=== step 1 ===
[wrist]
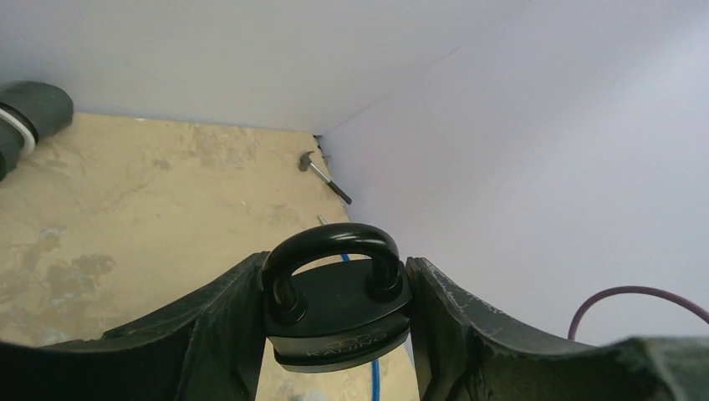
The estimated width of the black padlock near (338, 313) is five centimetres.
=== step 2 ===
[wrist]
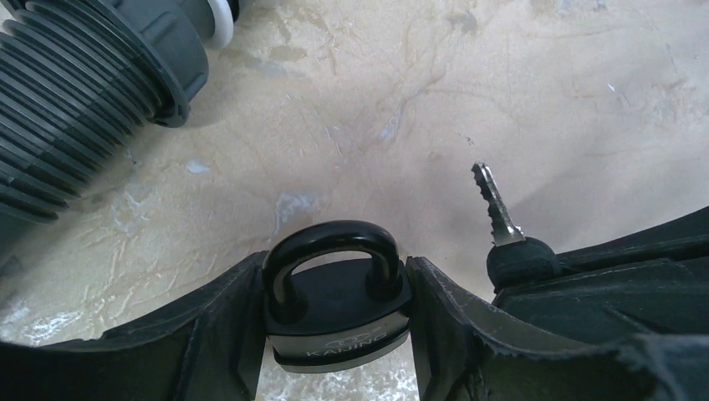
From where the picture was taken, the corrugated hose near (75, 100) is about eleven centimetres away.
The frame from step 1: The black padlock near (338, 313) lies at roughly eleven centimetres from the camera.
